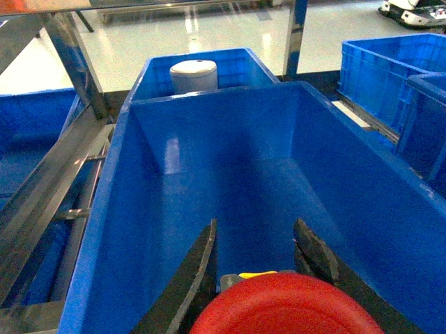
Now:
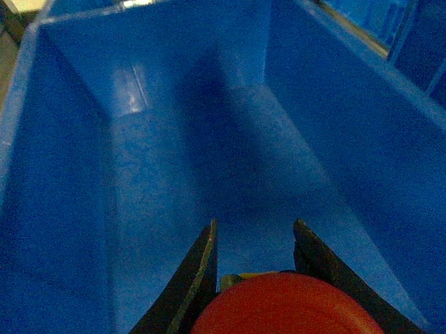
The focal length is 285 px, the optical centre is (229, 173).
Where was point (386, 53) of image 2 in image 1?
[397, 138]
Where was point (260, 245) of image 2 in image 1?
hidden
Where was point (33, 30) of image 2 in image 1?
[125, 108]
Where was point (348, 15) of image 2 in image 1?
[365, 108]
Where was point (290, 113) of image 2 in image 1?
[311, 182]
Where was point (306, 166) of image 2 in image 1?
[322, 226]
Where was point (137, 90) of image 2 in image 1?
[186, 156]
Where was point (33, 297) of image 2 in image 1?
[112, 287]
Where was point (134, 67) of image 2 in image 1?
[187, 139]
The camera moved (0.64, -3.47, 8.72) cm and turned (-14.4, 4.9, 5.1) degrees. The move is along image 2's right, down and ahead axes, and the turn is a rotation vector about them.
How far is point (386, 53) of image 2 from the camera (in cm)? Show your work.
In image 1: (397, 138)
Lens distortion: small
With the camera's turn undone = (397, 138) rotated by (14.4, -4.9, -5.1) degrees = (369, 50)
Disparity in x = 369 - 386 = -17 px
Pixels from centre = 369 - 229 = 140 px
Depth = (focal length * move right - pixels from centre * move ahead) / disparity = (285 * 0.64 - 140 * 8.72) / (-17) = (182.4 - 1220.8) / (-17) = -1038.4 / (-17) = 61.1 cm
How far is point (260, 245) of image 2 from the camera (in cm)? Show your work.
In image 1: hidden, so can't triangulate
Estimated depth ≈ 34.0 cm
